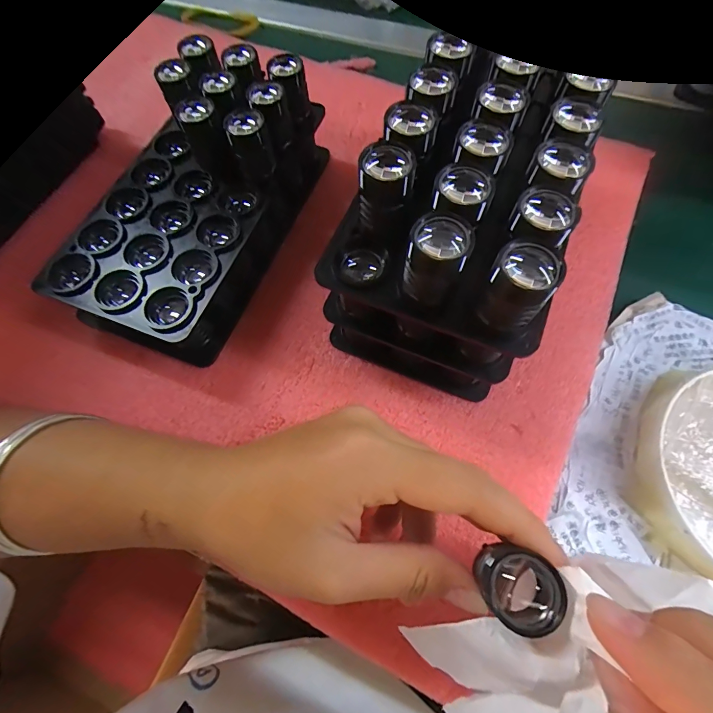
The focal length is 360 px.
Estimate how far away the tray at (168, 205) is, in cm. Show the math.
Edge pixels: (291, 54), (127, 340)
Physical size ≈ 20.6 cm
Apparent size = sqrt((291 - 127)^2 + (340 - 54)^2) = 330 px
Depth = focal length * physical size / apparent size = 360 * 20.6 / 330 = 22.5 cm
